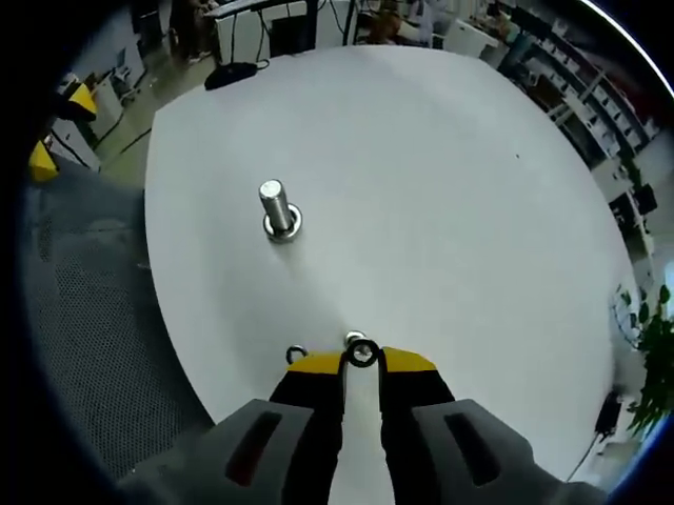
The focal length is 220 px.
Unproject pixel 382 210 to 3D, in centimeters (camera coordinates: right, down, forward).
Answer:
(3.2, -4.3, 22.9)

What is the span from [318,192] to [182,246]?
16.2 cm

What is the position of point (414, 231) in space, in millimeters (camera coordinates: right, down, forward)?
(65, -21, 226)

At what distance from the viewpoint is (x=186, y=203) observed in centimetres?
20.5

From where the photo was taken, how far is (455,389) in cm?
17.5

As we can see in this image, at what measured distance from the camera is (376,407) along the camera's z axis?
16.4cm

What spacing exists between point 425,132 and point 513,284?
24.8 cm

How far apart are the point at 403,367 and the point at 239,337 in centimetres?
15.3

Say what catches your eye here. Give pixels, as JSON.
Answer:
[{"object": "washer", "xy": [361, 354]}]

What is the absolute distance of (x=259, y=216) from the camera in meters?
0.210

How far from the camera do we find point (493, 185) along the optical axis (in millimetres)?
273

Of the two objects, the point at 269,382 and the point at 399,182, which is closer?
the point at 269,382

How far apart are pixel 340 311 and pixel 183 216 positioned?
0.673 ft

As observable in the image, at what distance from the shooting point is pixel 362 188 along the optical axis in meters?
0.236

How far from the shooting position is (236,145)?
0.240 meters

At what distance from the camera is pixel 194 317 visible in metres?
0.168

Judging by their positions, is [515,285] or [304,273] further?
[515,285]

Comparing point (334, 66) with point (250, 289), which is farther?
point (334, 66)
